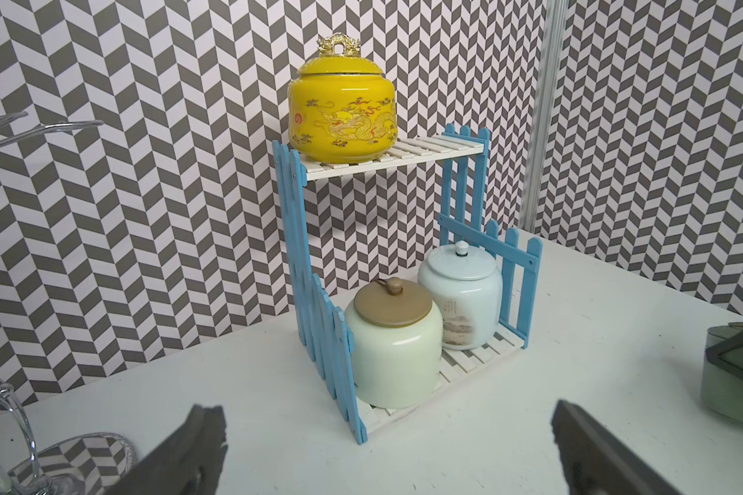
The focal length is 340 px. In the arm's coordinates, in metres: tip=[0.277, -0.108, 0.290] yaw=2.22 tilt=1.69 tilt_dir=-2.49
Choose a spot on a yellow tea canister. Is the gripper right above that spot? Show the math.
Yellow tea canister: pixel (343, 118)
Where the gripper would land: below the image
Offset right in the image: about -0.029 m
Offset up in the image: about 0.309 m
Image right, in the arm's axes = (cos(yaw), sin(yaw)) = (cos(2.22), sin(2.22)) = (-0.605, 0.797)
Image up, in the arm's axes = (-sin(yaw), cos(yaw)) = (-0.797, -0.605)
Move = offset right * image right + offset up * image up = -0.029 * (-0.605, 0.797) + 0.309 * (-0.797, -0.605) = (-0.229, -0.210) m
Goal = tip + move = (0.277, -0.108) + (-0.229, -0.210) = (0.048, -0.318) m
Distance to move = sqrt((-0.229)^2 + (-0.210)^2) = 0.311 m
Lined up (within 0.02 m)? 0.311 >= 0.02, so no
